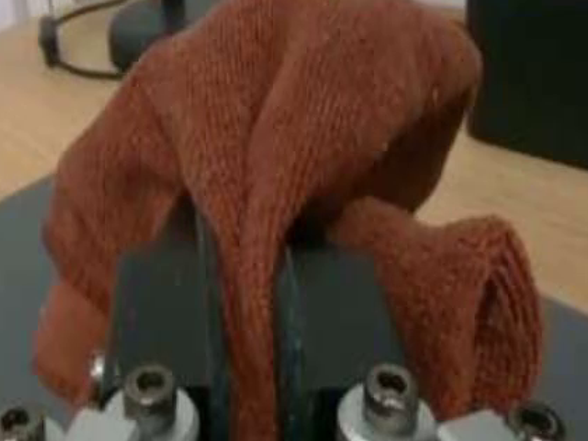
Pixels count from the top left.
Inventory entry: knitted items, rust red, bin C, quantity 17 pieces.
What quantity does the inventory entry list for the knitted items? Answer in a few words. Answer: 17 pieces
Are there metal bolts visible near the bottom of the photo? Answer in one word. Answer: Yes
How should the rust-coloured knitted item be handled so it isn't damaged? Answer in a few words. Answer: Hold it gently and avoid snagging.
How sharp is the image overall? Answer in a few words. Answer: Slightly soft and grainy.
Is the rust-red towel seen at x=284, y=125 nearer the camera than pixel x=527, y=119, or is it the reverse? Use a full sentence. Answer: The rust-red towel seen at x=284, y=125 and pixel x=527, y=119 differ in depth, and the closer of them is the rust-red towel seen at x=284, y=125.
